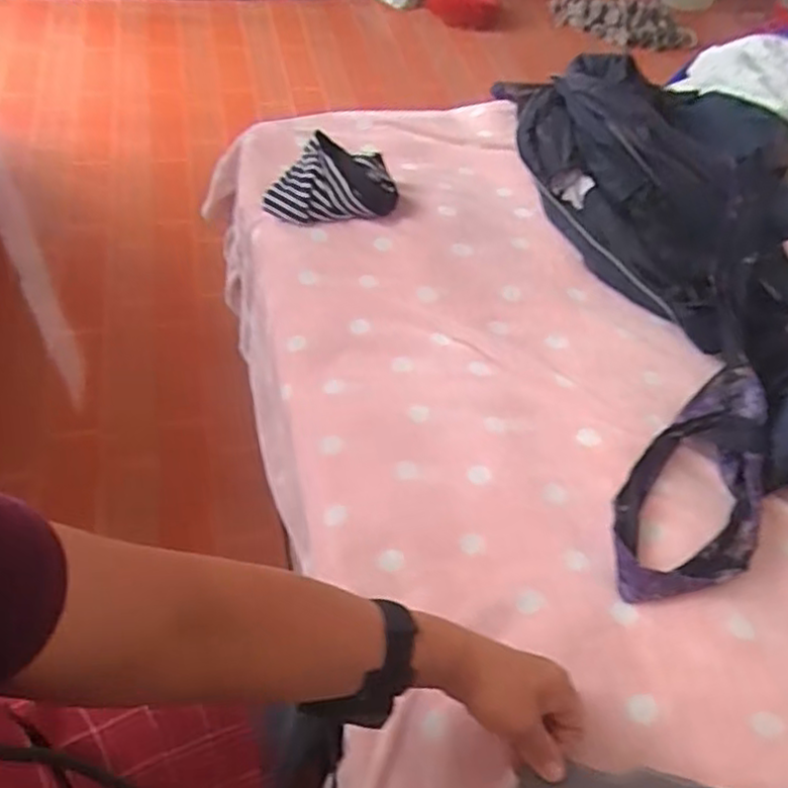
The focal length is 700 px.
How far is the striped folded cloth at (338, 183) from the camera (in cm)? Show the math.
Edge pixels: (262, 195), (398, 194)
Physical size: about 17.8 cm
Size in the image = sqrt((398 - 262)^2 + (195 - 194)^2) = 136 px
Distance = focal length * physical size / size in the image = 700 * 17.8 / 136 = 91.6 cm
